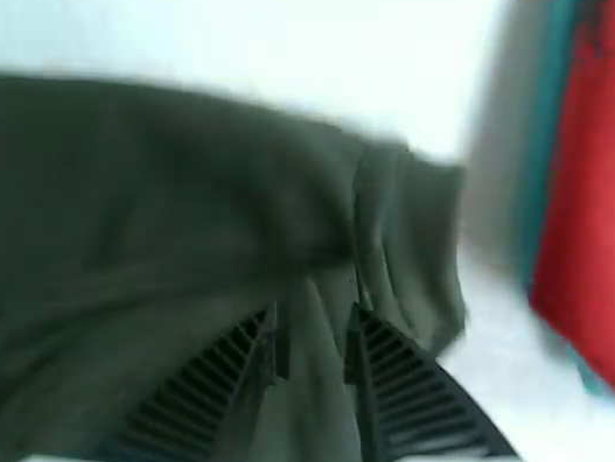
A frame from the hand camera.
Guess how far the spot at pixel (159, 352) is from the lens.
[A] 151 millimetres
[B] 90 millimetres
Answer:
A
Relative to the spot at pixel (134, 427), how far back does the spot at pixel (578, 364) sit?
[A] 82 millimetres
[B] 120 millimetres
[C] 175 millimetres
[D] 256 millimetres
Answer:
A
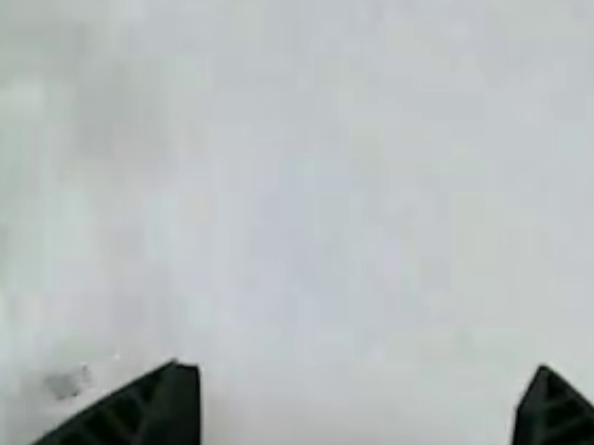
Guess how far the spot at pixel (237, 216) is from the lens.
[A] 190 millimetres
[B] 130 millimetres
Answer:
A
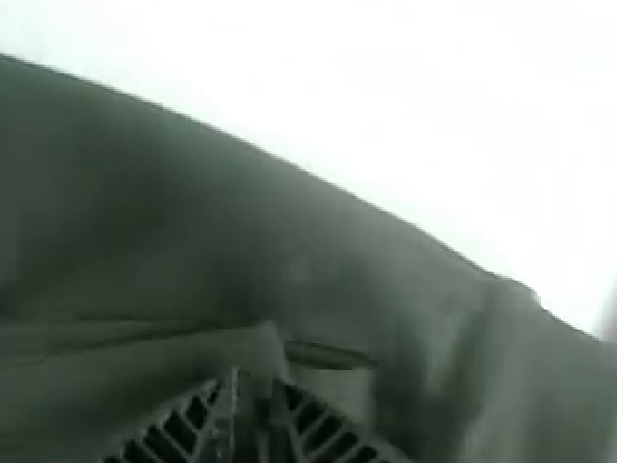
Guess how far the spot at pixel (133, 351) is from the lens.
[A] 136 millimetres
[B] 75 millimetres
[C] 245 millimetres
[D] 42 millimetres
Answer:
A
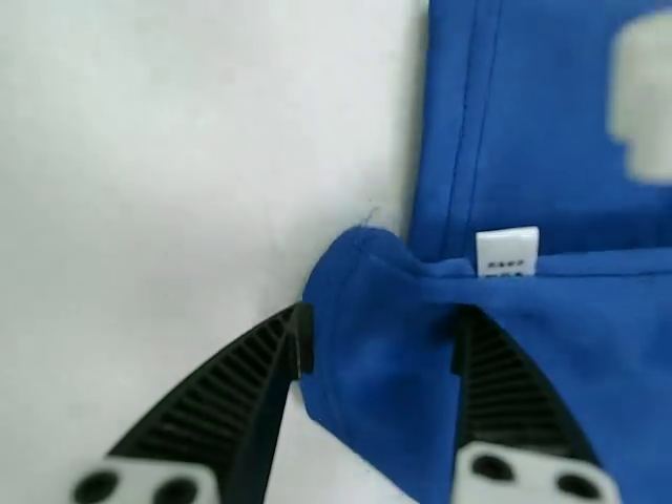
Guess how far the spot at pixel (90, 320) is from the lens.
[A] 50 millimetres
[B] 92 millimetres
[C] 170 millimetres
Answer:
C
